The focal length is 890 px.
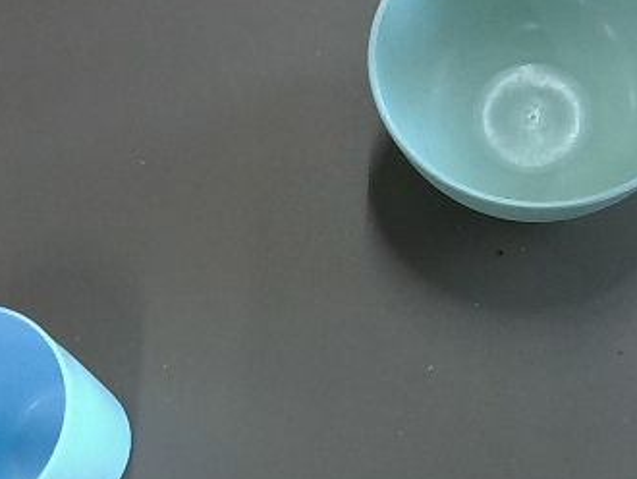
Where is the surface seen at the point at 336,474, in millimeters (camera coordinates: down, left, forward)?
(95, -7, 356)

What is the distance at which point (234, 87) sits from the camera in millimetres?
429

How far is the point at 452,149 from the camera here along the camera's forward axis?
380 millimetres

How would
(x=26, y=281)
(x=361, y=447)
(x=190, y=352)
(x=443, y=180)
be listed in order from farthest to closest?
1. (x=26, y=281)
2. (x=190, y=352)
3. (x=361, y=447)
4. (x=443, y=180)

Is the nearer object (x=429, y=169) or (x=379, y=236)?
(x=429, y=169)

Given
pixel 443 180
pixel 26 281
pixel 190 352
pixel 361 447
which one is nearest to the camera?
pixel 443 180

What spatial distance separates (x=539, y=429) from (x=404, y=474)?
0.188 feet

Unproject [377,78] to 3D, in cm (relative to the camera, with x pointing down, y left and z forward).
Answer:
(-6.2, -2.3, 35.1)

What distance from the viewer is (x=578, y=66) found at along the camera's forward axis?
38.9 cm

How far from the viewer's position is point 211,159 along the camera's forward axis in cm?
41.7

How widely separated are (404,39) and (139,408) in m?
0.189

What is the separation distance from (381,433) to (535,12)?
0.194 metres

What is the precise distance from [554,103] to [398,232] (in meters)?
0.089

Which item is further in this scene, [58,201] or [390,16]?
[58,201]

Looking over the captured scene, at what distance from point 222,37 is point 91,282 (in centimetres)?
13.2

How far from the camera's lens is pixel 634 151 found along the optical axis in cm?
35.5

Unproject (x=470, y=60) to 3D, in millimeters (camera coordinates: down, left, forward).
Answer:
(-78, -67, 395)

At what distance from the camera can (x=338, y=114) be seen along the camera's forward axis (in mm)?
415

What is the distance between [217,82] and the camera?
0.432 meters

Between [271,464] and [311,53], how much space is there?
19.2 centimetres

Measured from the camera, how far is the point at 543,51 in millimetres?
395

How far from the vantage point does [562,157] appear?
1.245ft

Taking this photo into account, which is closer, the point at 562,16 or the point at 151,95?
the point at 562,16
